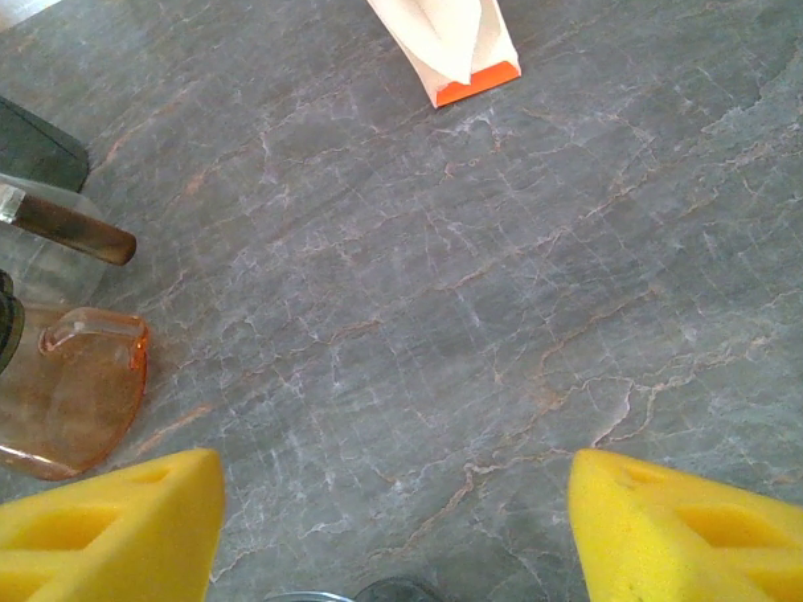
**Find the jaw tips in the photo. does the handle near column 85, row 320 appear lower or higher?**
In the photo, the handle near column 85, row 320 appears higher than the jaw tips.

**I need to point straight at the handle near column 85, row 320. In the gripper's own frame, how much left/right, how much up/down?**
It's 15.4 cm to the left and 5.7 cm down in the gripper's frame.

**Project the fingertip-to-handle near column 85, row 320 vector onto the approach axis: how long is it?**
It's 15.2 cm.

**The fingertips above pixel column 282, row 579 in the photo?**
Yes.

